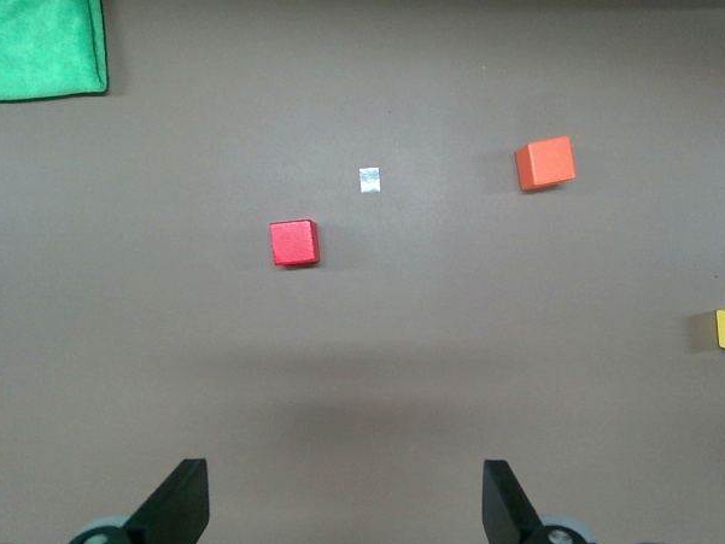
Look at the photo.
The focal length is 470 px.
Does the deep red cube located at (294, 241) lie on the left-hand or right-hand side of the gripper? The deep red cube located at (294, 241)? left.
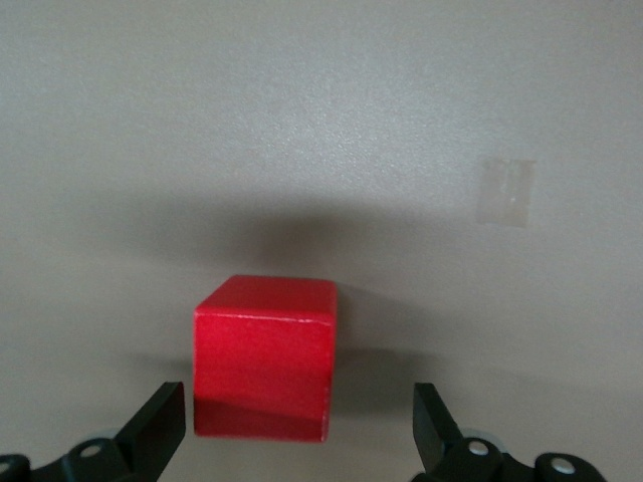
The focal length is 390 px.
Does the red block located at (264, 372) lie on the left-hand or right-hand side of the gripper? The red block located at (264, 372)? left.
